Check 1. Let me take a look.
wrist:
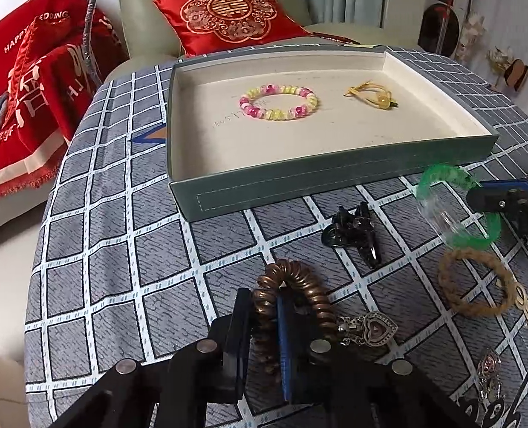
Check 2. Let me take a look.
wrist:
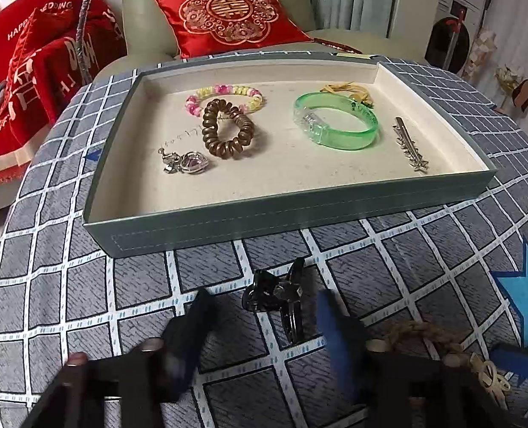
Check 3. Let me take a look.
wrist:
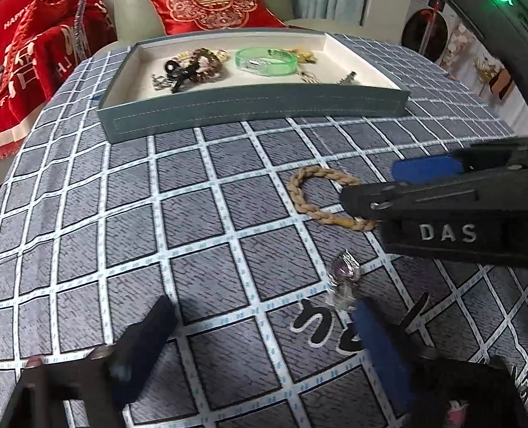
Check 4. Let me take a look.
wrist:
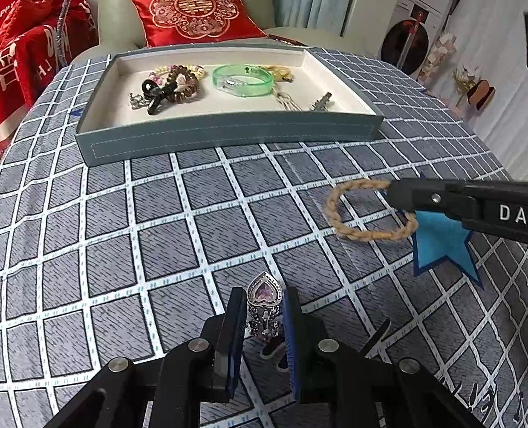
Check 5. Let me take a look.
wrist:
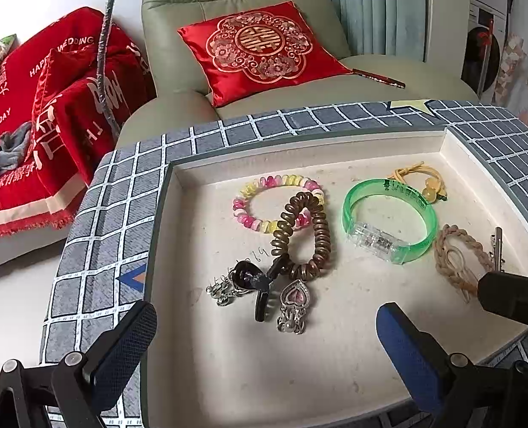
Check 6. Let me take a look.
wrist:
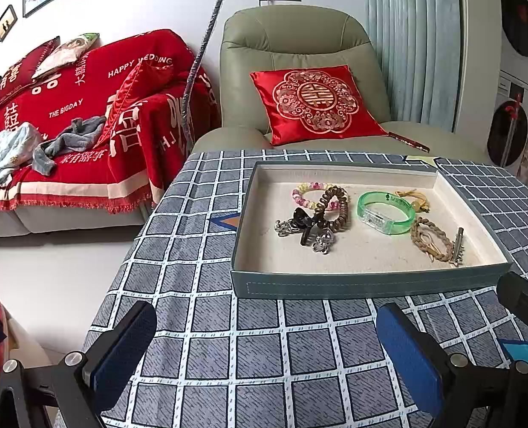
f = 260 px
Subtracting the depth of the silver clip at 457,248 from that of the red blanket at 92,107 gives 38 inches.
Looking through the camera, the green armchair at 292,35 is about 38 inches away.
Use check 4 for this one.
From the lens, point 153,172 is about 8 inches away.
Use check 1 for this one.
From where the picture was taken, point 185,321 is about 5 inches away.
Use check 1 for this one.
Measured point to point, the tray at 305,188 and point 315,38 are 30 inches apart.
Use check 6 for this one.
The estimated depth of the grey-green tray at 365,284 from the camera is 8 inches.
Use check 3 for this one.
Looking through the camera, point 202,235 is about 6 inches away.
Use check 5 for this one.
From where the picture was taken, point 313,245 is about 7 inches away.
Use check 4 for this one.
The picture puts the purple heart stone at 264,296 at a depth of 5 inches.
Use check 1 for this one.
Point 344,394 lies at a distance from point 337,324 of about 2 inches.
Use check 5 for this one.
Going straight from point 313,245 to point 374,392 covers 4 inches.
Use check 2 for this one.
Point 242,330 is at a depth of 5 inches.
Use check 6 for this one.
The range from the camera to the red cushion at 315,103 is 33 inches.
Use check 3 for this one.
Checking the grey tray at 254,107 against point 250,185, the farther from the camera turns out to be the grey tray at 254,107.
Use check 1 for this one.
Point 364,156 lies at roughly 6 inches from the camera.
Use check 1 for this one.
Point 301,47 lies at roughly 11 inches from the camera.
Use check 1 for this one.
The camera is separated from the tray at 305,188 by 6 inches.
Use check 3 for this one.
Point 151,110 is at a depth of 7 inches.
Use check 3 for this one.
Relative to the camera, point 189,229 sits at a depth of 6 inches.
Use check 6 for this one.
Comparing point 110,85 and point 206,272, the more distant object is point 110,85.
